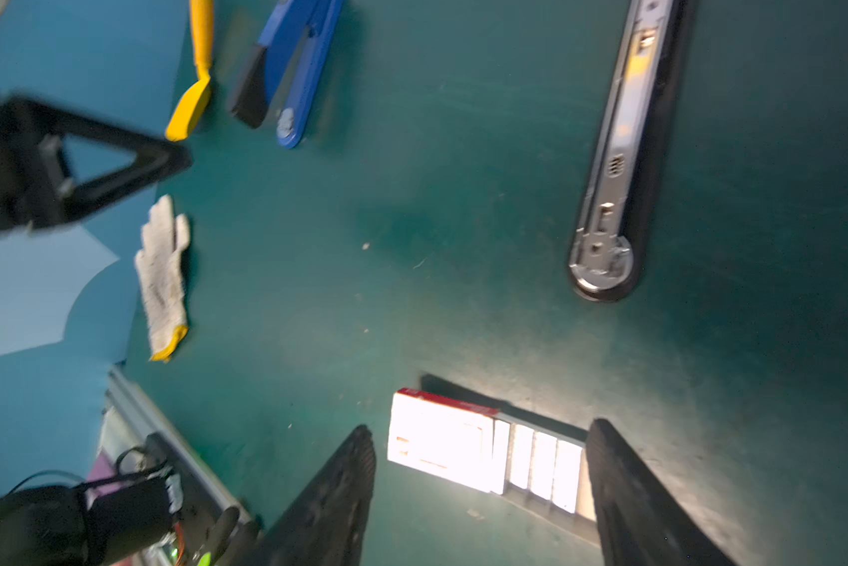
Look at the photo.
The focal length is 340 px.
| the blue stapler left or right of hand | Left. |
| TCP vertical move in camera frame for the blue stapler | Up. |
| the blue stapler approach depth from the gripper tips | 30.5 centimeters. |
